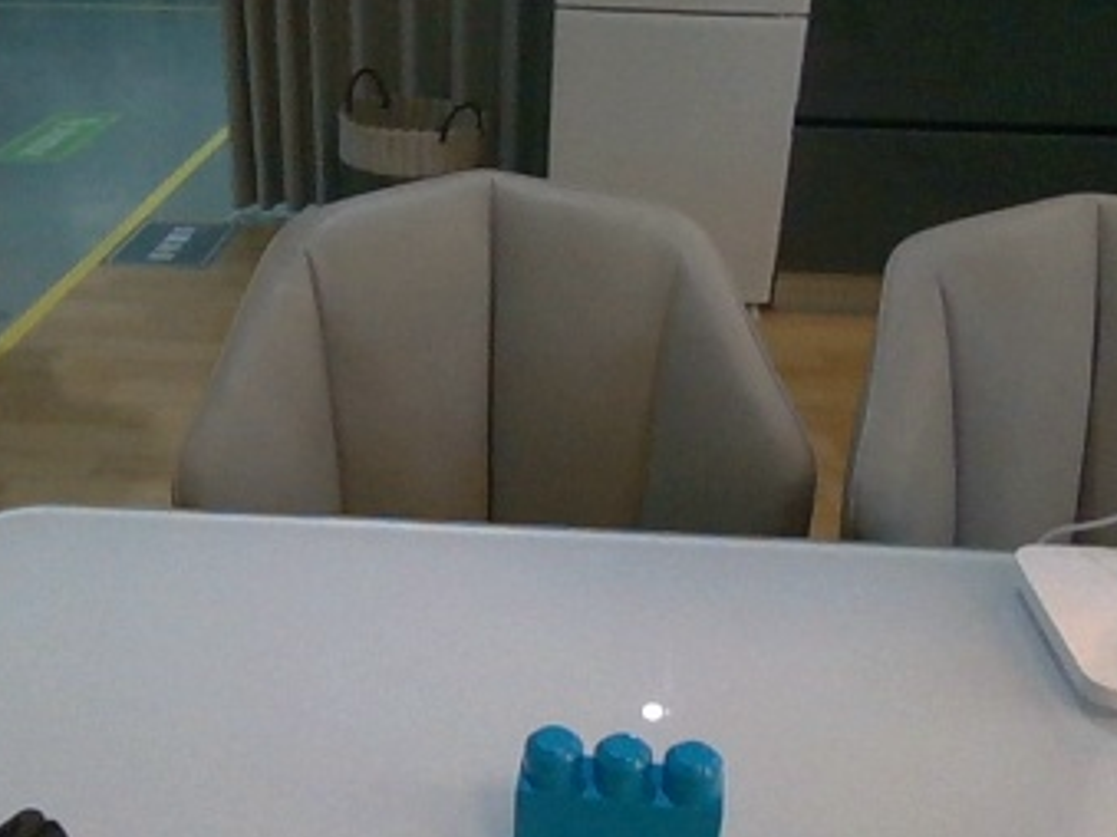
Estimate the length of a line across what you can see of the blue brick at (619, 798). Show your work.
Actual size ~ 9.2 cm
Endpoints: (518, 786), (720, 810)
Apparent size = sqrt((720 - 518)**2 + (810 - 786)**2) = 203 px
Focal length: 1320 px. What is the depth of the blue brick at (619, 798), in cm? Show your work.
Depth = focal length * actual size / apparent size = 1320 * 9.2 / 203 = 59.8 cm
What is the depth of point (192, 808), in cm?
65.6
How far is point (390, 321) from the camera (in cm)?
98.4
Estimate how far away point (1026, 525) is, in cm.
99.8
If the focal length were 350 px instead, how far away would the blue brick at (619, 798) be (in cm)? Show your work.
Depth = focal length * actual size / apparent size = 350 * 9.2 / 203 = 15.9 cm
